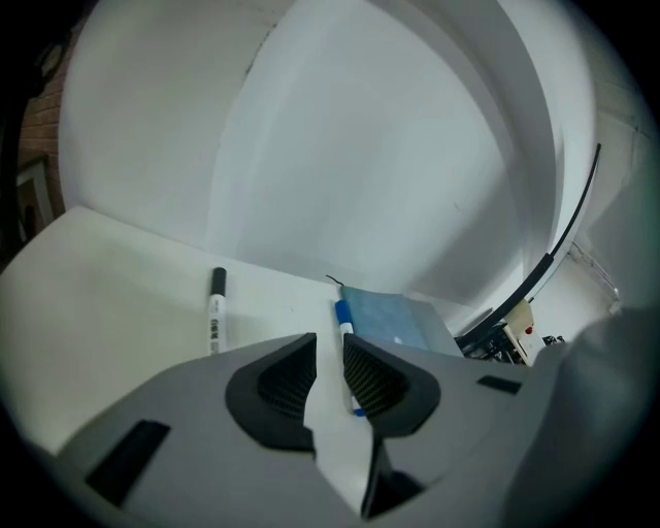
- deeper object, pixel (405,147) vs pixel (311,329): pixel (405,147)
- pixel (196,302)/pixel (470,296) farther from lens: pixel (470,296)
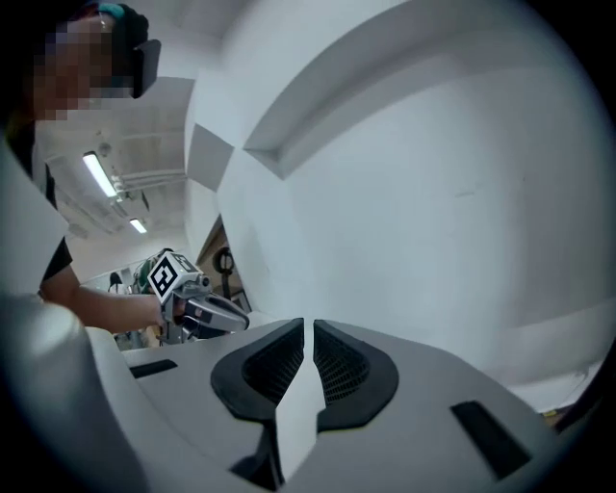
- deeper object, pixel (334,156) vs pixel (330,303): pixel (330,303)
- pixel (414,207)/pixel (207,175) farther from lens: pixel (207,175)
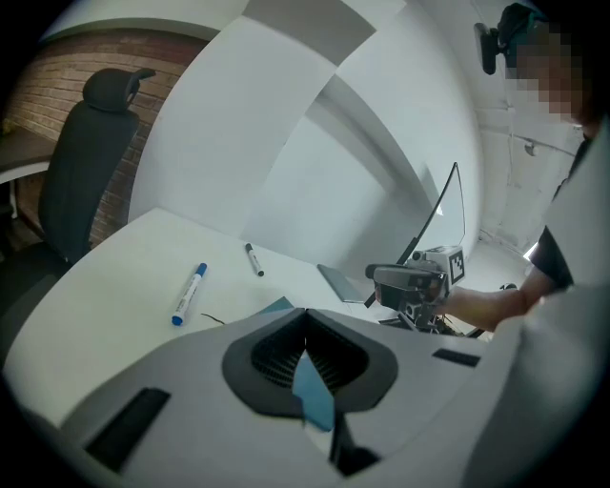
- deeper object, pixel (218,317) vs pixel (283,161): pixel (283,161)
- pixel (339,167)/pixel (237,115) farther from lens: pixel (339,167)
